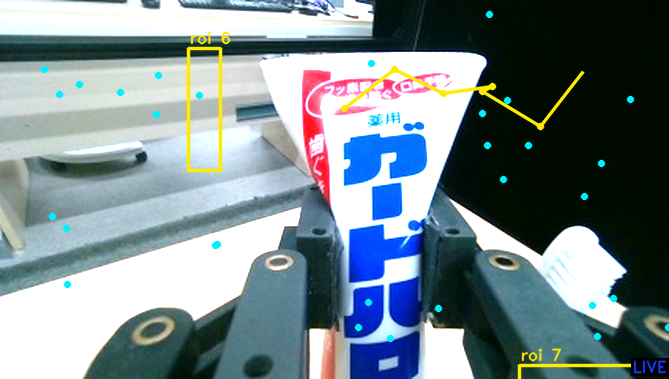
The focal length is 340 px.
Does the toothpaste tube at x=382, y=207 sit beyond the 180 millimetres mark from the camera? No
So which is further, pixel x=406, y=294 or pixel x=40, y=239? Pixel x=40, y=239
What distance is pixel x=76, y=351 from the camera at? ~279 millimetres
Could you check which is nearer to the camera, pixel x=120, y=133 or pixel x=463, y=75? Pixel x=463, y=75
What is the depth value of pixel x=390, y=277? ~86 millimetres
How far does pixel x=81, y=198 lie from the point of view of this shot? ~1310 millimetres
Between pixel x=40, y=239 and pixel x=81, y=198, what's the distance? ~234 millimetres
